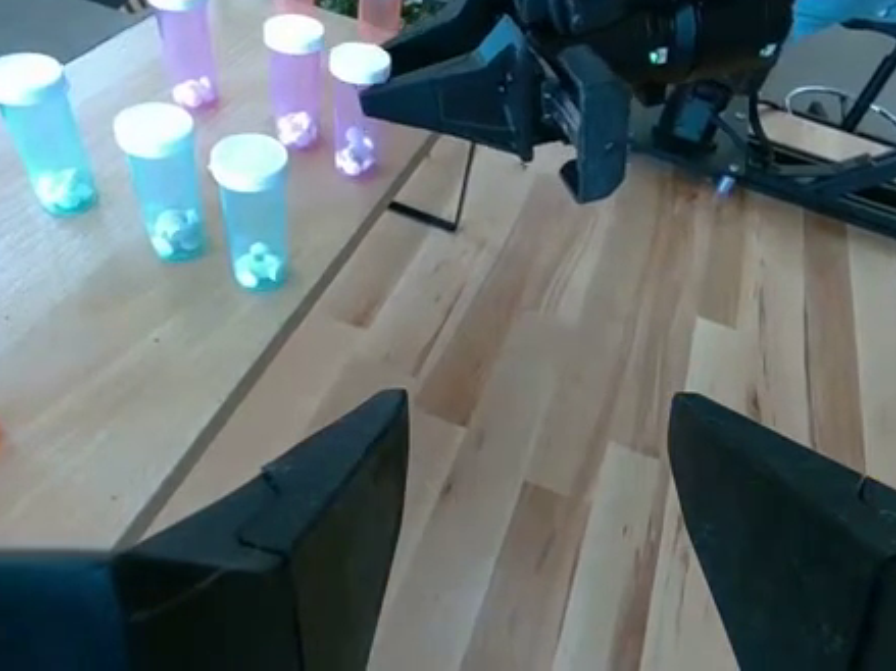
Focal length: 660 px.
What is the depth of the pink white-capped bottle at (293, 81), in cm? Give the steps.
Physical size ≈ 6.4 cm
Edges: (293, 15), (293, 147)
Size in pixels = 147 − 15 = 132 px
Distance = focal length × physical size ÷ size in pixels = 660 × 6.4 ÷ 132 = 32.0 cm
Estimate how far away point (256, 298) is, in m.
0.274
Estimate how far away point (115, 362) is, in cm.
24.3
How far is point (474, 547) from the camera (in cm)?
37.3
